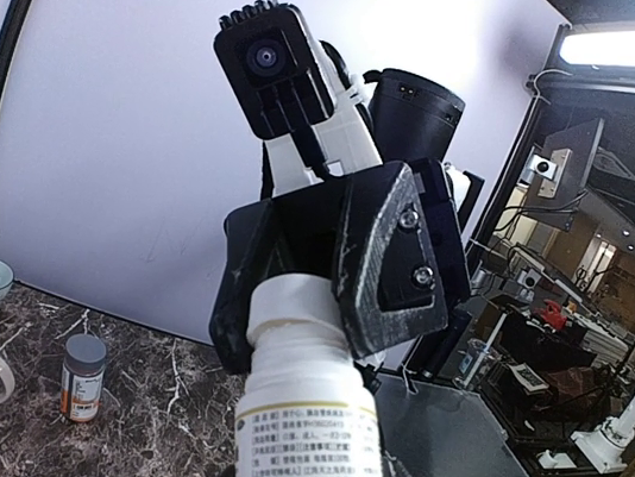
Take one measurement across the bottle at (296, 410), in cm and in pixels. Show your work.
Real size ≈ 3.1 cm
Opposite edges: (235, 412), (374, 408)
Size in pixels = √((374 - 235)² + (412 - 408)²) = 139 px
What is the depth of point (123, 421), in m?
0.49
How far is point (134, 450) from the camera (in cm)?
45.2
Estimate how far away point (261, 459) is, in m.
0.07
